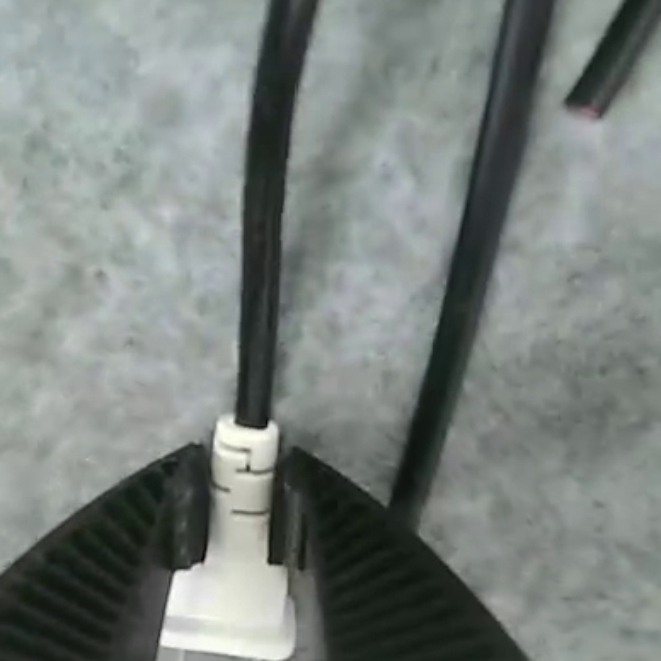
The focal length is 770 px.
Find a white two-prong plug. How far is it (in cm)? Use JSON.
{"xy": [230, 605], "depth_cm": 13.7}
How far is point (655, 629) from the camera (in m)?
0.155
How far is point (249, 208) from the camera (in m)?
0.112
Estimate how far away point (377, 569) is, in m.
0.101
